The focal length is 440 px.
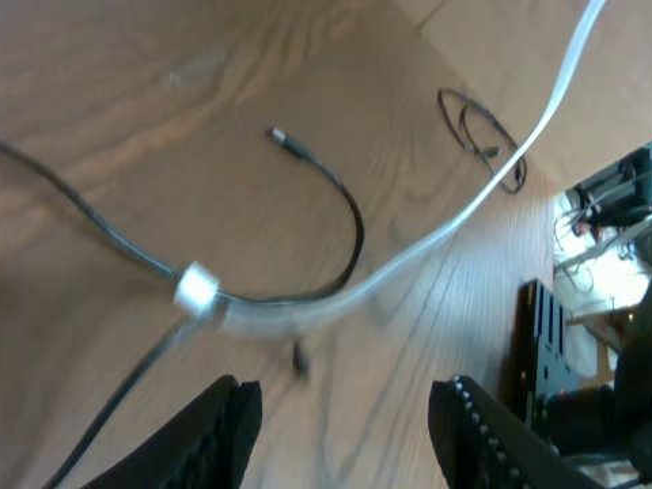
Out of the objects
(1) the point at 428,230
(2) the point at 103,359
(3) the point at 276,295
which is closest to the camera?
(2) the point at 103,359

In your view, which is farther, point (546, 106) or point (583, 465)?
point (546, 106)

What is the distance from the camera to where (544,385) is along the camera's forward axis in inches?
16.86

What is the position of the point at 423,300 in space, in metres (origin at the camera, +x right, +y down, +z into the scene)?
(0.094, 0.054, 0.423)

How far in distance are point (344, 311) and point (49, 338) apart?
20.1cm

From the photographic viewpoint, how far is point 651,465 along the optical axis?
306 mm

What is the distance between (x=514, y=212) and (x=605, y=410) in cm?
35.5

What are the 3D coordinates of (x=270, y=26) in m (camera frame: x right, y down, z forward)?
(-0.060, -0.238, 0.483)

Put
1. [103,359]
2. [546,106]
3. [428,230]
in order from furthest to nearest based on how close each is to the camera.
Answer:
[546,106] → [428,230] → [103,359]

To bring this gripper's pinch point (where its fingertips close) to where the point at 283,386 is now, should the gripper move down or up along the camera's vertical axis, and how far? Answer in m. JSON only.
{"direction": "down", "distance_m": 0.060}

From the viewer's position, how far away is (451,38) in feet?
2.451

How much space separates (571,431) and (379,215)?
258 mm

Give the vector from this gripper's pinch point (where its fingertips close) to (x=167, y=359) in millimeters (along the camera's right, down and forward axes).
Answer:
(-95, 32, 163)

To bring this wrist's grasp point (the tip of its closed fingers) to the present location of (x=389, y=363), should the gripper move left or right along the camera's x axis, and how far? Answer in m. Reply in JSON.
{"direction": "right", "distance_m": 0.048}

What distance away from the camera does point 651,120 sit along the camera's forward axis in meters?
0.698

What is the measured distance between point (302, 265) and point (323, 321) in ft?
0.154

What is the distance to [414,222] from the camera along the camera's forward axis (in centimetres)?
47.5

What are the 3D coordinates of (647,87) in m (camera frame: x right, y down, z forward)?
(0.512, -0.250, 0.673)

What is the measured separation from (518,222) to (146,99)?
1.719 ft

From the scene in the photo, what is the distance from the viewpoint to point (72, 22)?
328mm

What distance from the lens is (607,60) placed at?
67.2 cm

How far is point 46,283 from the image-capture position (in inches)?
9.43

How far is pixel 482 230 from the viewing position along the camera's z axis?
56.4 cm

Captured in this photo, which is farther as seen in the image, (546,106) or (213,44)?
(546,106)

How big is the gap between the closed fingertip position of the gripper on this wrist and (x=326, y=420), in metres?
0.223

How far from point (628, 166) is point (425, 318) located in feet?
11.461

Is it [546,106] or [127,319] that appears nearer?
[127,319]
